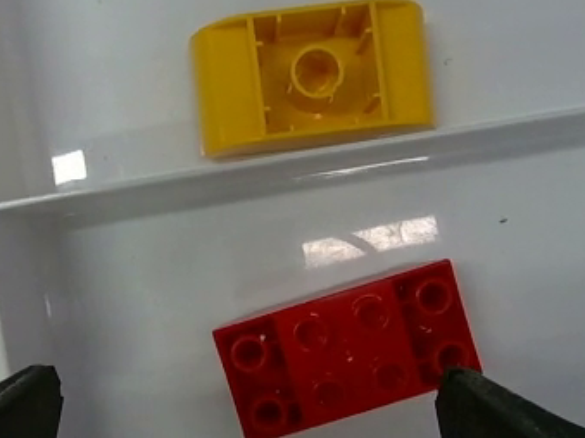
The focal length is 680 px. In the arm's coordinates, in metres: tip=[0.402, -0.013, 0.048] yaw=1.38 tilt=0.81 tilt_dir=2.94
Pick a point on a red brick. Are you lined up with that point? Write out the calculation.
Red brick: at (349, 349)
Where the gripper would land if it went straight down: (244, 365)
Error right in the picture ≈ 0.027 m
Error up in the picture ≈ 0.004 m
Picture right, in the arm's axes = (cos(yaw), sin(yaw)) = (cos(1.38), sin(1.38)) = (0.190, 0.982)
Picture up, in the arm's axes = (-sin(yaw), cos(yaw)) = (-0.982, 0.190)
Move = error right × picture right + error up × picture up = 0.027 × (0.190, 0.982) + 0.004 × (-0.982, 0.190) = (0.001, 0.027) m
New position = tip + move = (0.402, -0.013) + (0.001, 0.027) = (0.403, 0.014) m
Distance to move = √(0.001² + 0.027²) = 0.027 m
Lined up (within 0.02 m)? 0.027 ≥ 0.02, so no
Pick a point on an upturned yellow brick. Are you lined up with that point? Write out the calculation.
Upturned yellow brick: at (311, 73)
Where the gripper would land if it went straight down: (244, 365)
Error right in the picture ≈ 0.017 m
Error up in the picture ≈ 0.074 m
Picture right, in the arm's axes = (cos(yaw), sin(yaw)) = (cos(1.38), sin(1.38)) = (0.190, 0.982)
Picture up, in the arm's axes = (-sin(yaw), cos(yaw)) = (-0.982, 0.190)
Move = error right × picture right + error up × picture up = 0.017 × (0.190, 0.982) + 0.074 × (-0.982, 0.190) = (-0.069, 0.031) m
New position = tip + move = (0.402, -0.013) + (-0.069, 0.031) = (0.333, 0.018) m
Distance to move = √((-0.069)² + 0.031²) = 0.076 m
Lined up (within 0.02 m)? 0.076 ≥ 0.02, so no
